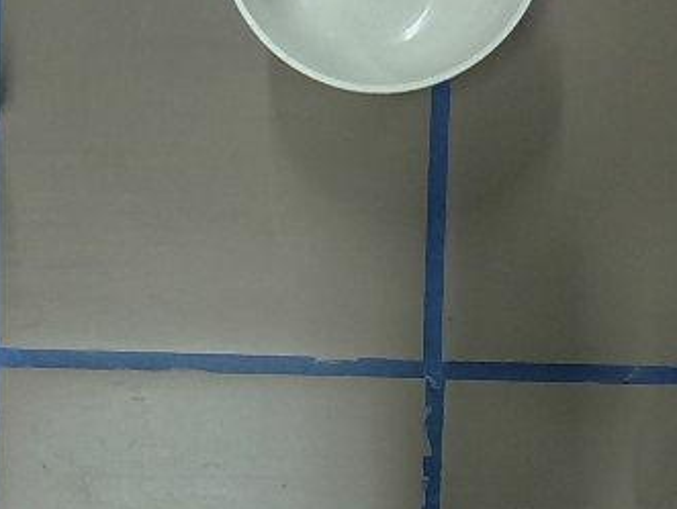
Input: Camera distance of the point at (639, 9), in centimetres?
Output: The camera is 51.4 cm from the point at (639, 9).
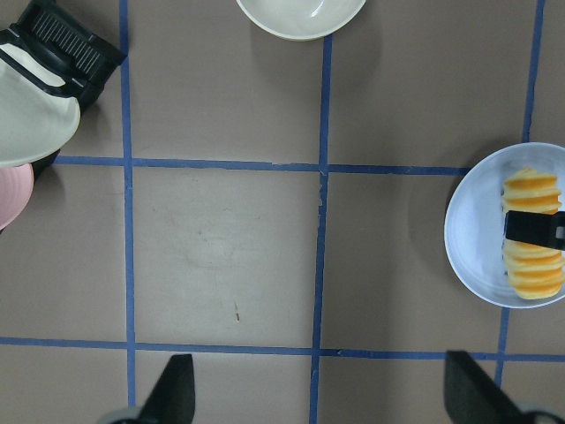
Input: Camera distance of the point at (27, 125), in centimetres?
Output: The camera is 43.5 cm from the point at (27, 125).
